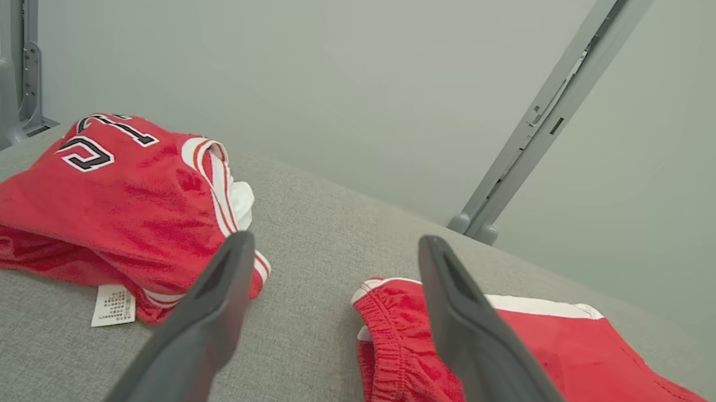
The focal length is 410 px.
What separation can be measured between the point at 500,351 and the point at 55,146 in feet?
0.976

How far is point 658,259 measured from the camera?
0.955 meters

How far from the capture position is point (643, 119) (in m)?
0.820

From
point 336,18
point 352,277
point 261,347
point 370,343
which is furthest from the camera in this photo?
point 336,18

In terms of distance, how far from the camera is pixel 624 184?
2.896ft

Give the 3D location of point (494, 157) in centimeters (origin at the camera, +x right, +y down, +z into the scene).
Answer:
(27.9, -8.8, 87.7)

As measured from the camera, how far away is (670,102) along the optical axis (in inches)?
31.52

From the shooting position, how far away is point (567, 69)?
2.589 ft

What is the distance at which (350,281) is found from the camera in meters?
0.360

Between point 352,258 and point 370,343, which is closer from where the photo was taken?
point 370,343

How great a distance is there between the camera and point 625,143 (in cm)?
84.3

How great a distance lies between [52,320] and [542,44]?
826mm

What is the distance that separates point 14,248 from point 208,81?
663 millimetres

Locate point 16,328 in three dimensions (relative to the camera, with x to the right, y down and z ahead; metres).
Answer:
(-0.199, 0.074, 0.215)

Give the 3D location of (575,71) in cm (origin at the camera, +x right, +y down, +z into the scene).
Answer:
(39.6, -23.7, 79.0)

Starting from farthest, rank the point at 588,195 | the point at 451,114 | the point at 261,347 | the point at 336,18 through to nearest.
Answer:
the point at 588,195, the point at 451,114, the point at 336,18, the point at 261,347

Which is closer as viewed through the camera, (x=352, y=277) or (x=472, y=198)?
(x=352, y=277)

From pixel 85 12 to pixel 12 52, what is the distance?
0.157 m

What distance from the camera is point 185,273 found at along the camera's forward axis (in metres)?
0.241

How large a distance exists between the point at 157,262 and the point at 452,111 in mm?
705

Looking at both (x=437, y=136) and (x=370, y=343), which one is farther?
(x=437, y=136)

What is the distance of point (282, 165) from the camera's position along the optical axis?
51.8cm

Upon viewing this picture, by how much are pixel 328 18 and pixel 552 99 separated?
1.471 feet
